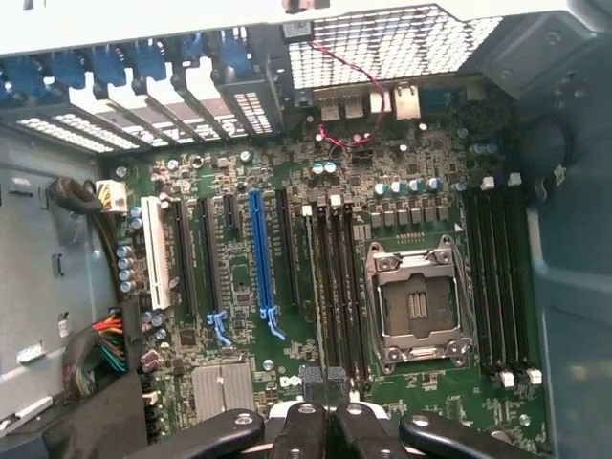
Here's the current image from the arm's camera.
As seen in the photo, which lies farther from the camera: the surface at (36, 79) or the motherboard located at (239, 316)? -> The motherboard located at (239, 316).
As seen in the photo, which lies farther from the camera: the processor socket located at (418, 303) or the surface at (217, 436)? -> The processor socket located at (418, 303).
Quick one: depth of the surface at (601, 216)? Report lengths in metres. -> About 0.221 metres.
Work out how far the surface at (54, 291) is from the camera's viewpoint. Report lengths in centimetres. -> About 23.6 centimetres.
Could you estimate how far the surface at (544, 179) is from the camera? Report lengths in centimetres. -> About 26.7 centimetres.
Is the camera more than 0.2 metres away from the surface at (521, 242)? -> Yes.
